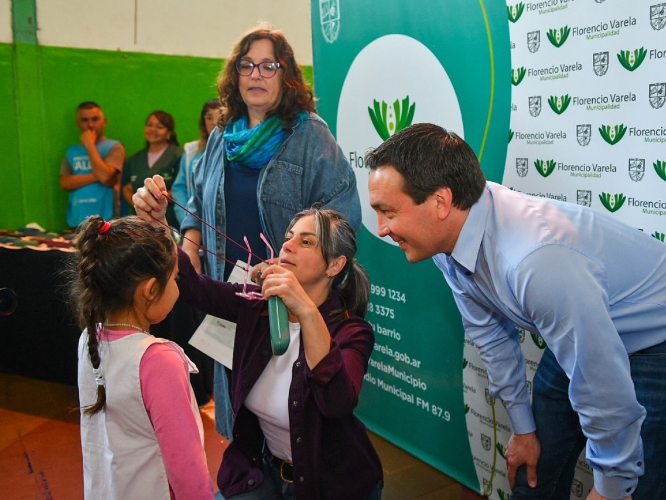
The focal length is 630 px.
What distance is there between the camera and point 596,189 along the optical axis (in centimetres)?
219

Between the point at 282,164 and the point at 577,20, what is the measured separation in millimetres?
1150

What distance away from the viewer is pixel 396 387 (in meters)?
3.35

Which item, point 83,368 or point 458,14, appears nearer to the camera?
point 83,368

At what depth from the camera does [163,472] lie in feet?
4.91

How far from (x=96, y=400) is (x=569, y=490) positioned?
147 centimetres

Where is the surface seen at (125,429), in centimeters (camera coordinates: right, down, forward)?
(-49, 42, 149)

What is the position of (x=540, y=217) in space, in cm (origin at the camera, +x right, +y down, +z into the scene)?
(53, -8, 160)

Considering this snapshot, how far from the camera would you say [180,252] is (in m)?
1.97

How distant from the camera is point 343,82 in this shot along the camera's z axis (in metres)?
3.37

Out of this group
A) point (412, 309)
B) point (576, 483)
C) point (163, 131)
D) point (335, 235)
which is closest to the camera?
point (335, 235)

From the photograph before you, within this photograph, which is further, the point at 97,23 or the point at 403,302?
the point at 97,23

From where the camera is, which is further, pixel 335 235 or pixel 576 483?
pixel 576 483

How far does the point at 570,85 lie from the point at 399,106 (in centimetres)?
94

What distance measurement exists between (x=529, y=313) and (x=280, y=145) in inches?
45.1

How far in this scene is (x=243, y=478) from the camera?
6.05 ft

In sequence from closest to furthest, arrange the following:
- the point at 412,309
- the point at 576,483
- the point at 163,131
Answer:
the point at 576,483, the point at 412,309, the point at 163,131

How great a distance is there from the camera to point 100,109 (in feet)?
19.0

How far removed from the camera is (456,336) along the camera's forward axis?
2896 mm

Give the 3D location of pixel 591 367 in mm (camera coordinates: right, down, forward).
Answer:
(617, 281, 1480)

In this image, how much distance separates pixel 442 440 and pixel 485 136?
149cm

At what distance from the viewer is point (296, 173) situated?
2295 millimetres

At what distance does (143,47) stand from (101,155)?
4.10 ft
